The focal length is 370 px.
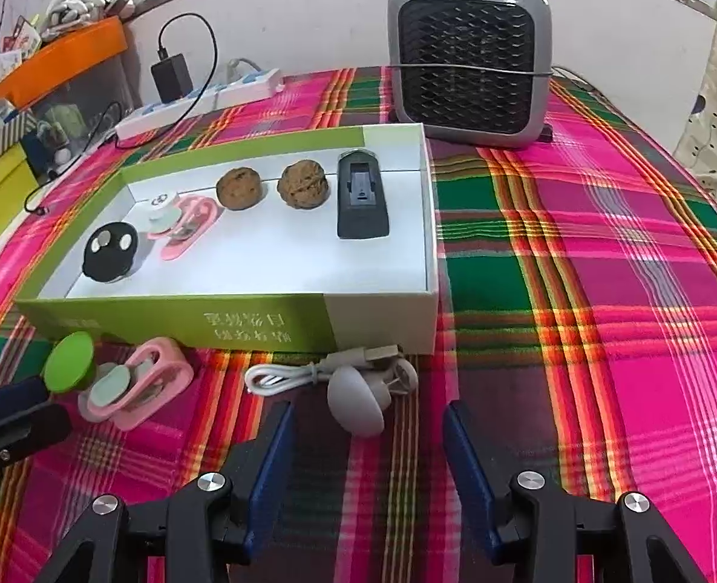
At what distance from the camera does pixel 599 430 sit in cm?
10.9

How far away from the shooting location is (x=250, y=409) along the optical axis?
0.136 m

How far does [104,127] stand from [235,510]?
703 mm

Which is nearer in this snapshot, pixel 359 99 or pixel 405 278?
pixel 405 278

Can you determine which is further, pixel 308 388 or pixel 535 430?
pixel 308 388

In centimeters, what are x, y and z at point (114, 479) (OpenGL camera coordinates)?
(-10.4, -7.7, -11.7)

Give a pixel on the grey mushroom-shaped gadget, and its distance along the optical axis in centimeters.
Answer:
(356,399), 10.9 centimeters

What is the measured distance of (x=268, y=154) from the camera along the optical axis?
0.235m

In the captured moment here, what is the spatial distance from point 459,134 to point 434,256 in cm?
16.8

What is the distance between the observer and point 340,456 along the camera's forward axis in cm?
12.0

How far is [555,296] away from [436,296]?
7.6 cm

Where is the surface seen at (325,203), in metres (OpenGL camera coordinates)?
(-0.020, 0.053, -0.220)

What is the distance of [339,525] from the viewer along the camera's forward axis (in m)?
0.103

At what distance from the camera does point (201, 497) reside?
2.66 inches

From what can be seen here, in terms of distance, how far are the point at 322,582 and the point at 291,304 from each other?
93 mm

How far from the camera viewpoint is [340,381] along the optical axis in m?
0.114

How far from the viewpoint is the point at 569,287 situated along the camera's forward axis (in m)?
0.157

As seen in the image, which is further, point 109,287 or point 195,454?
point 109,287
